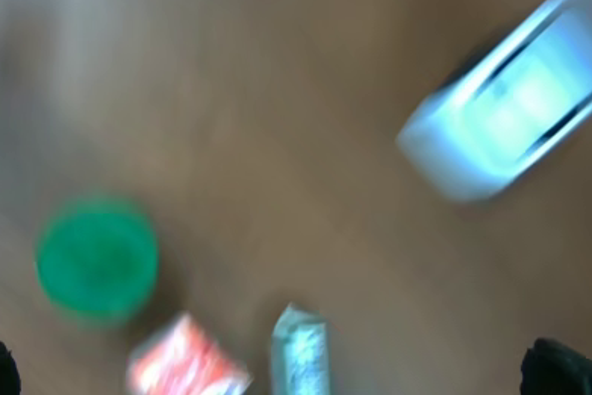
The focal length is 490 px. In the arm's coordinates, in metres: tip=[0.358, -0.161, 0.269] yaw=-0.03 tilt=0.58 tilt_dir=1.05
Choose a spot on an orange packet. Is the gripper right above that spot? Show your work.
Orange packet: pixel (188, 383)
Spot straight below the gripper: (158, 256)
Offset right in the picture: about 0.020 m
Offset up in the picture: about -0.086 m
Picture right, in the arm's axes = (cos(yaw), sin(yaw)) = (cos(-0.03), sin(-0.03)) = (1.000, -0.030)
Picture up, in the arm's axes = (-sin(yaw), cos(yaw)) = (0.030, 1.000)
Move = offset right * picture right + offset up * picture up = 0.020 * (1.000, -0.030) + (-0.086) * (0.030, 1.000) = (0.017, -0.087) m
Target = tip + move = (0.358, -0.161) + (0.017, -0.087) = (0.375, -0.248) m
Length of the move = sqrt(0.017^2 + (-0.087)^2) = 0.089 m
Lined up (within 0.02 m)? 0.089 >= 0.02, so no
